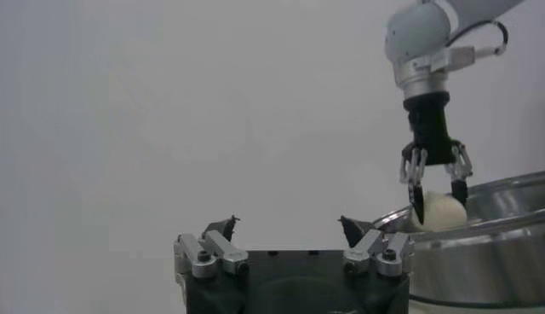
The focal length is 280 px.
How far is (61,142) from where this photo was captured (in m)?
0.578

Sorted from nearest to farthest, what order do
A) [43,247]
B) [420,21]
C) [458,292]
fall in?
[458,292]
[420,21]
[43,247]

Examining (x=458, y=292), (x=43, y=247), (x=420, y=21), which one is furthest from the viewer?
(x=43, y=247)

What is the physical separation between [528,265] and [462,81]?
2.283 feet

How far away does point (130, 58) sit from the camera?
0.615m

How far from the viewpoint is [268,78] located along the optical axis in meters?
0.676

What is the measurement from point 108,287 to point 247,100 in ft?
1.625

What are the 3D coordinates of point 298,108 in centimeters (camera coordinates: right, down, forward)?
(6.0, -12.1, 68.8)

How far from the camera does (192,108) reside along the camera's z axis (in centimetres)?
63.5

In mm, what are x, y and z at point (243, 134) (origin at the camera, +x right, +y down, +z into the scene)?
(-70, -55, 655)

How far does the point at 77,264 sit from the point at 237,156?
1.292 feet

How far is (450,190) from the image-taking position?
73.1cm

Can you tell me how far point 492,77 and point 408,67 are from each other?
59.1 cm

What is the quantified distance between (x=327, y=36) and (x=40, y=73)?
65.3cm

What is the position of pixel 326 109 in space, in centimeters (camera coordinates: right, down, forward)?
(13.2, -12.1, 70.4)

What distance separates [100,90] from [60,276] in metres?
0.389

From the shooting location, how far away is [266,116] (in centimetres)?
67.0

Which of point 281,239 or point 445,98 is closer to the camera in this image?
point 445,98

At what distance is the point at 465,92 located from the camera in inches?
30.59

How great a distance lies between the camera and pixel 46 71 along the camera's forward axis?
1.907 feet

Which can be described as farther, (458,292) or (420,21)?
(420,21)

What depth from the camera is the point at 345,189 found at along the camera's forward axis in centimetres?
69.0

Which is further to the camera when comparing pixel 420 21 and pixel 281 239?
pixel 281 239
